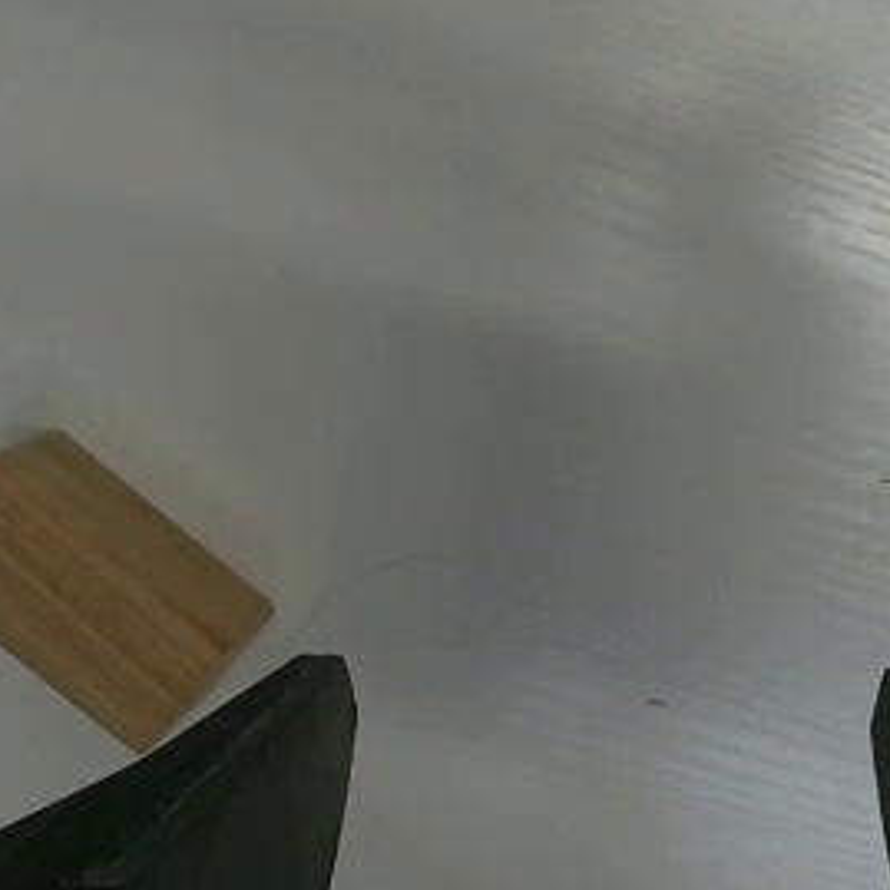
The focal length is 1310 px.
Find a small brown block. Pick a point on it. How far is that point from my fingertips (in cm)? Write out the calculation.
Where the fingertips would meet: pixel (601, 701), depth ≈ 14.9 cm
Small brown block: pixel (47, 547), depth ≈ 24.7 cm
Ahead = object depth − fingertip depth = 24.7 − 14.9 = 9.8 cm
Right of the fingertips ≈ -10.7 cm
Down from the fingertips ≈ -1.5 cm
Distance = √(ahead² + right² + down²) = √(9.8² + (-10.7)² + (-1.5)²) = 14.6 cm
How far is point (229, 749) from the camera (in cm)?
11.3
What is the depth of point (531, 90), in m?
0.24
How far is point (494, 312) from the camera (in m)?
0.26
